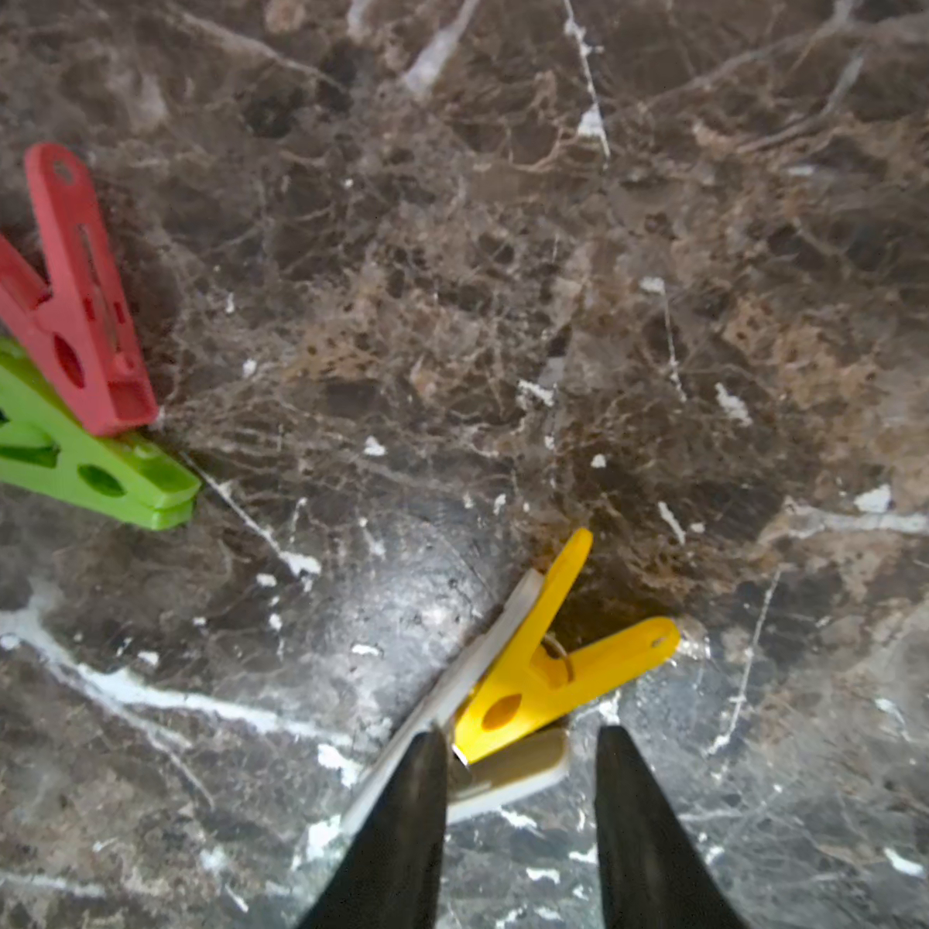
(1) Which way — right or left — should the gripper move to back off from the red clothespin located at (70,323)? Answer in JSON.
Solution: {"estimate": "right"}
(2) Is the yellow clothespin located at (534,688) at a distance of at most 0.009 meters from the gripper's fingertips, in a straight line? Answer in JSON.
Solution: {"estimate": false}
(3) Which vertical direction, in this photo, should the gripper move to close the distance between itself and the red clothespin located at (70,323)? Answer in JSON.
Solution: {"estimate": "up"}
